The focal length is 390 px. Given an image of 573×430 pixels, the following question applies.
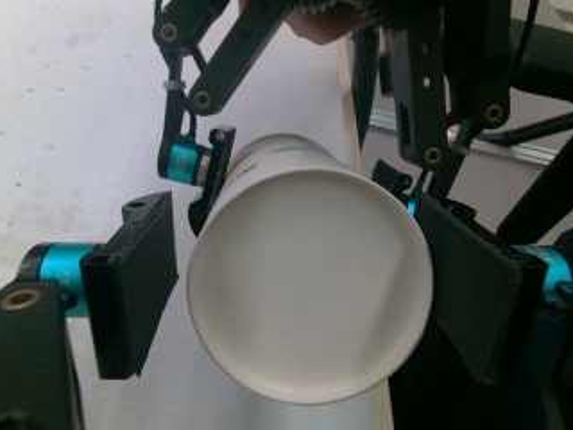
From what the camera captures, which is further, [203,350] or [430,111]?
[203,350]

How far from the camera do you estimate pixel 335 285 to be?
0.082 m

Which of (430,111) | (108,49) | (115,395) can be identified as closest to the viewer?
(430,111)

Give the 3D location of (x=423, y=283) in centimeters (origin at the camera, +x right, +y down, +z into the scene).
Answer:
(2.9, 1.5, 8.4)

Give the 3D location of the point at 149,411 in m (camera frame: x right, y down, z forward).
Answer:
(-0.060, 0.085, 0.164)

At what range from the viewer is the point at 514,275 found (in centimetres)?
7.3

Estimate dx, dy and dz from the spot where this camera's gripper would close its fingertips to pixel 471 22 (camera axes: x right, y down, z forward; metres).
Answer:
(0.057, -0.068, 0.012)

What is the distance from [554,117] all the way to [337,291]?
4.502 ft

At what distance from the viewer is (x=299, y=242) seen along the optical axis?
80 mm

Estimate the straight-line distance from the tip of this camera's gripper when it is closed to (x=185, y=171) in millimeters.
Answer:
49

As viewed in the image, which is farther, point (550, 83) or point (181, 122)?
point (550, 83)

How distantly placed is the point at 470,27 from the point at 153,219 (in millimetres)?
115

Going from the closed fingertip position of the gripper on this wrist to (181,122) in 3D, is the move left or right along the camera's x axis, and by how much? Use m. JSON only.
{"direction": "left", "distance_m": 0.039}

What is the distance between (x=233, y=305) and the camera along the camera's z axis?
0.260ft

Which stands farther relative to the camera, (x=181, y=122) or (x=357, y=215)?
(x=181, y=122)

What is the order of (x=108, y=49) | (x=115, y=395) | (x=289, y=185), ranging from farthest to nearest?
1. (x=108, y=49)
2. (x=115, y=395)
3. (x=289, y=185)

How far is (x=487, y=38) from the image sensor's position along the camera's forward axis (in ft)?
0.403

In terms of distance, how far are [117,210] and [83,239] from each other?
0.97 inches

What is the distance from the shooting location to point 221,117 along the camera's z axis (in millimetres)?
274

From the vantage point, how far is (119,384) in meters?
0.167

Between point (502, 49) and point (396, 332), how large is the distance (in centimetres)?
9.6

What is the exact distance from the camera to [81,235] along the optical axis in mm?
203

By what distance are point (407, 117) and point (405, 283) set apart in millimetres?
79

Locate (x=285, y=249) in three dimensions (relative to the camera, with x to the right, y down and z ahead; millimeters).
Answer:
(0, 7, 80)

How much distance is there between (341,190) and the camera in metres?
0.078

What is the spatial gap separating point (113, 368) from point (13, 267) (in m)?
0.153

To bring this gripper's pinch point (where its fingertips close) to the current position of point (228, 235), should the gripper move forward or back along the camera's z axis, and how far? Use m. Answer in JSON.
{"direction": "back", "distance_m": 0.035}
